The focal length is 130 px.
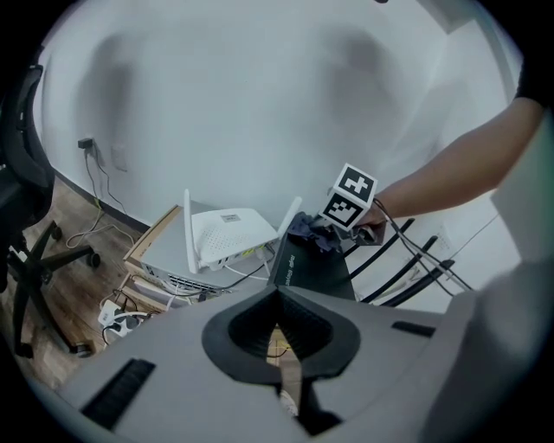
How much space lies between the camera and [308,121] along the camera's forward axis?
0.261 m

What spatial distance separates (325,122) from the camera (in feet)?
0.850

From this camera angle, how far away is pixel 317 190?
369 mm

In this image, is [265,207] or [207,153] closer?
[207,153]

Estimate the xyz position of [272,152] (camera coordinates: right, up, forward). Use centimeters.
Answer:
(-1.2, 17.5, 30.9)

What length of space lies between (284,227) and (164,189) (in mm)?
426

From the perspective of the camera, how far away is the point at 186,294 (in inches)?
7.24

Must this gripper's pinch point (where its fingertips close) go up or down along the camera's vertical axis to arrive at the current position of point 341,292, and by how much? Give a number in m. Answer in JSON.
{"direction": "down", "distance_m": 0.088}

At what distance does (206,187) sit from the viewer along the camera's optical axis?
0.363 m

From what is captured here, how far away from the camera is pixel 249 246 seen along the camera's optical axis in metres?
0.240

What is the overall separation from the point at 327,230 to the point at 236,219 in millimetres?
207

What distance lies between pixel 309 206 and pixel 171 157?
1.464ft

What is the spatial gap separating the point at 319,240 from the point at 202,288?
0.274 meters

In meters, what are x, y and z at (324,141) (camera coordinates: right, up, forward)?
(0.119, 0.201, 0.288)

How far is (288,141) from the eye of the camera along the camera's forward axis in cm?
29.2

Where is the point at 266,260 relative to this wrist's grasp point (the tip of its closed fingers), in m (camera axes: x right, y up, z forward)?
(-0.030, -0.025, 0.148)

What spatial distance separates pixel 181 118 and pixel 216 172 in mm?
181

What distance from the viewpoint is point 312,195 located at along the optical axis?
1.245 ft

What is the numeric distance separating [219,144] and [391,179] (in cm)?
52.3

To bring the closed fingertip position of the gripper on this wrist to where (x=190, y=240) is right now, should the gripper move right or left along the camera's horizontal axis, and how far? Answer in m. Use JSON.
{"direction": "left", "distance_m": 0.126}

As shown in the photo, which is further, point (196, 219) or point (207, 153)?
point (207, 153)

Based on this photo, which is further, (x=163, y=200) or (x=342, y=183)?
(x=163, y=200)

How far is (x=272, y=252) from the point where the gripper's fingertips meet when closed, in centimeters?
16.4

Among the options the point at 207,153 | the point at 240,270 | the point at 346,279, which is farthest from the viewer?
the point at 207,153

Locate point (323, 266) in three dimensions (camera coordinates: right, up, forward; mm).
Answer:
(99, -96, 263)

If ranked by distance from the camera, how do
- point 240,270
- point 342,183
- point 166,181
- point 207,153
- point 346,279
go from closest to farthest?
point 342,183
point 240,270
point 346,279
point 207,153
point 166,181

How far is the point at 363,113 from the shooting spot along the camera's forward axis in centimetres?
23.4
